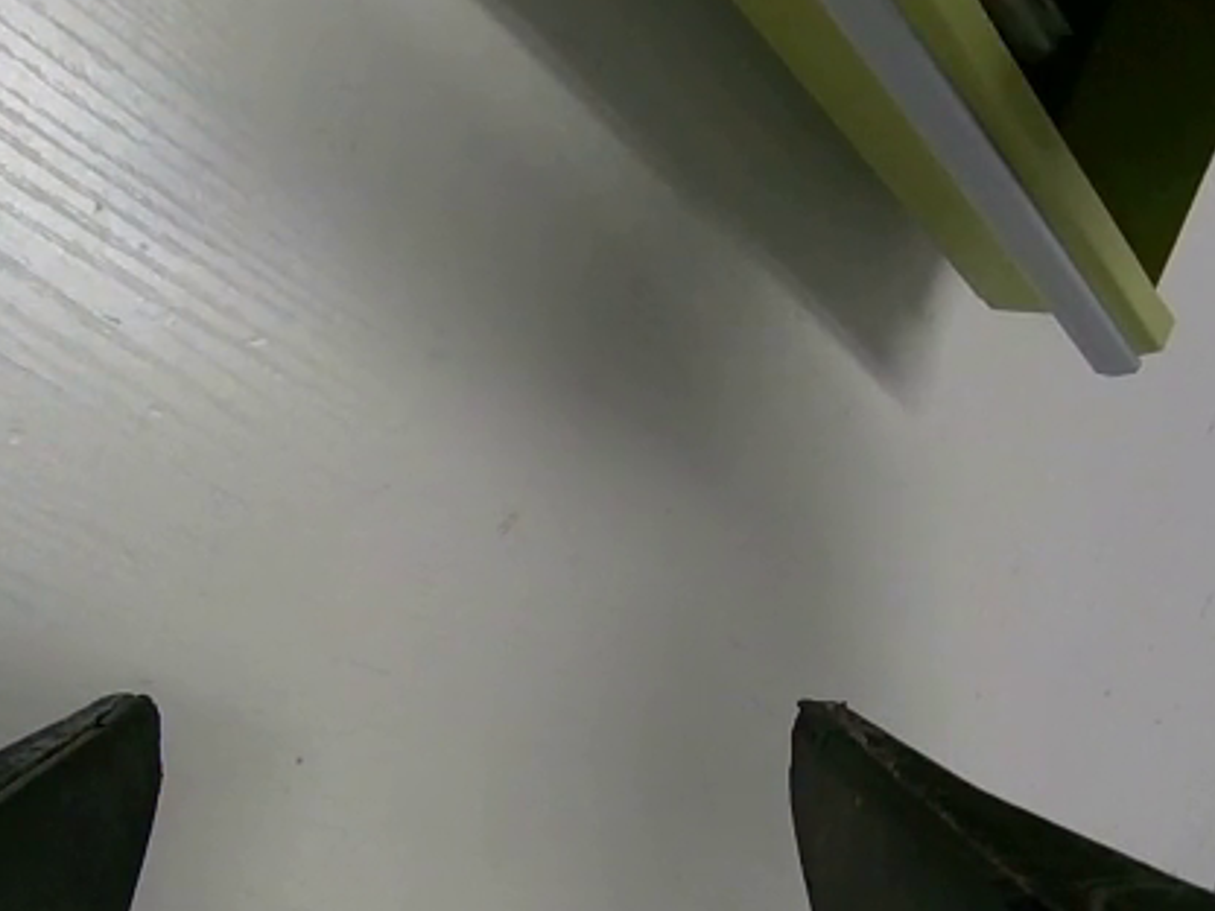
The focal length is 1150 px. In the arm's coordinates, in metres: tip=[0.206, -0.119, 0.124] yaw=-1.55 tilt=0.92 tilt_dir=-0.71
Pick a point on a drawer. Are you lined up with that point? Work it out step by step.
Drawer: at (1052, 167)
Where the gripper would land if lowered vertically: (121, 572)
Error right in the image: about 0.198 m
Error up in the image: about 0.085 m
Image right, in the arm's axes = (cos(yaw), sin(yaw)) = (cos(-1.55), sin(-1.55)) = (0.021, -1.000)
Image up, in the arm's axes = (-sin(yaw), cos(yaw)) = (1.000, 0.021)
Move = error right * image right + error up * image up = 0.198 * (0.021, -1.000) + 0.085 * (1.000, 0.021) = (0.089, -0.196) m
Target = tip + move = (0.206, -0.119) + (0.089, -0.196) = (0.295, -0.315) m
Length of the move = sqrt(0.089^2 + (-0.196)^2) = 0.215 m
Lined up (within 0.02 m)? 0.215 >= 0.02, so no
